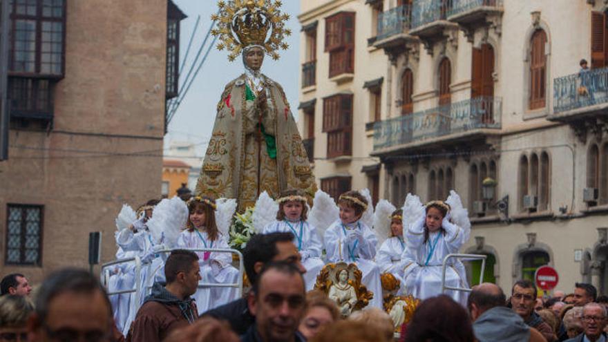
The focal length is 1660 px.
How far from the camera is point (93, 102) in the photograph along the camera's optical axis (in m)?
45.4

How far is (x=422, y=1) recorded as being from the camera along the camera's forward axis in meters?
49.5

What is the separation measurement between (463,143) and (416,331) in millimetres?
38896

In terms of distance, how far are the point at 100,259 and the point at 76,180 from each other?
3.02 m

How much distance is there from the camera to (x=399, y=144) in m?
50.5

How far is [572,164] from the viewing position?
41.4 metres

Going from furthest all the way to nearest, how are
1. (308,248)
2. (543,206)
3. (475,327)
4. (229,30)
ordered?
(543,206) > (229,30) > (308,248) > (475,327)

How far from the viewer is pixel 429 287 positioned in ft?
58.9

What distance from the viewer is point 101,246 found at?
4431cm

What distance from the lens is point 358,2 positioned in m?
55.1

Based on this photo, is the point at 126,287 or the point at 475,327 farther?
the point at 126,287

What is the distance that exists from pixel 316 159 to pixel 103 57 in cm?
1314

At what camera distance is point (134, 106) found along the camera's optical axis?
45.8m

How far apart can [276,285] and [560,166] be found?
113 ft

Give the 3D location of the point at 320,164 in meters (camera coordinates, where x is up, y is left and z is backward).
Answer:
(0.21, -0.58, -56.62)

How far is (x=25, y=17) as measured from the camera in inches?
1799

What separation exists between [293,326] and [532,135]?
36.2 metres

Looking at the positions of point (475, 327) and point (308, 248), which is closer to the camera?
point (475, 327)

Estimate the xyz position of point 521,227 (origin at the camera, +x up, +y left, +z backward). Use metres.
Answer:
(-1.49, -5.74, -43.78)

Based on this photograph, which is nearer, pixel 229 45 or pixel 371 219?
pixel 371 219

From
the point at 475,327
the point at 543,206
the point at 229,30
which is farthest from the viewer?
the point at 543,206

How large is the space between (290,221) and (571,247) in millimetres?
24630

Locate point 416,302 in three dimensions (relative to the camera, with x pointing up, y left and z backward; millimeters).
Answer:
(-1406, -1196, -17703)
